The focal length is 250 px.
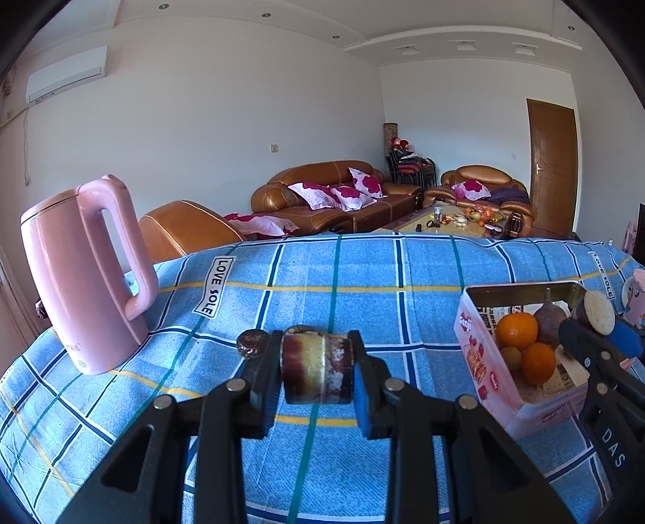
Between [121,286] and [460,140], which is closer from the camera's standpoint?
[121,286]

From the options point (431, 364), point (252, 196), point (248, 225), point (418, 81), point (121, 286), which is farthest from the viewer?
point (418, 81)

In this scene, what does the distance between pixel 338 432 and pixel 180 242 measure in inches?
37.96

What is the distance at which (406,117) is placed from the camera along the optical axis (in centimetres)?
345.7

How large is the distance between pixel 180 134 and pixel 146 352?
220.5 cm

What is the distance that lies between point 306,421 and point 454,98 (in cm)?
456.0

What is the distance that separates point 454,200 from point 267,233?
100.48 inches

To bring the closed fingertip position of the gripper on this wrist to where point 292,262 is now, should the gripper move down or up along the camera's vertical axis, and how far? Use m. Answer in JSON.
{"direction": "up", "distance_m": 0.051}

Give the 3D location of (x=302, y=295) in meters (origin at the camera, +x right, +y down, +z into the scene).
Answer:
(-0.015, 0.023, 0.285)

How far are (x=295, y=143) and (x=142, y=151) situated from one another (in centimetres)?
172.7

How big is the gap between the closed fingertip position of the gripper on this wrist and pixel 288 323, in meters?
0.140

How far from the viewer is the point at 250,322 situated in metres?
0.268

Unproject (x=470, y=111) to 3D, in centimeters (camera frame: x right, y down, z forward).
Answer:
(247.3, -261.5, 269.1)

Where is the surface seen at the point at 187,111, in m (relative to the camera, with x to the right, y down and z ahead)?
(-1.158, -1.488, 1.641)

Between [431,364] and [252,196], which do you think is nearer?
[431,364]

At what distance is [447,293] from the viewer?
25.7 centimetres

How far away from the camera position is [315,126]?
107.11 inches

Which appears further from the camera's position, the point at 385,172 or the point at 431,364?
the point at 385,172

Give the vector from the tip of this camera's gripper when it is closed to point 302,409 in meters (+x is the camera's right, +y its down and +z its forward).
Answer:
(-0.010, 0.070, 0.044)

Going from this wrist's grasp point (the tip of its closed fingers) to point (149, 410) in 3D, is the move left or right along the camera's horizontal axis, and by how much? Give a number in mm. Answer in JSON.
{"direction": "left", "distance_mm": 51}

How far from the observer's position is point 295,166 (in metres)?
2.685

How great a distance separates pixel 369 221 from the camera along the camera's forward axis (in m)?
2.237

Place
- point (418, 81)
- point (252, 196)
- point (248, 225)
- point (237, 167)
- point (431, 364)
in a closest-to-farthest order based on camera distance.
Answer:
point (431, 364) → point (248, 225) → point (237, 167) → point (252, 196) → point (418, 81)

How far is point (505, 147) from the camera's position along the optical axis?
2569 millimetres

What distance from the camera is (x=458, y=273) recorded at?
0.267 m

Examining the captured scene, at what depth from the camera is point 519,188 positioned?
2.379 meters

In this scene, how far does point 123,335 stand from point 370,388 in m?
0.299
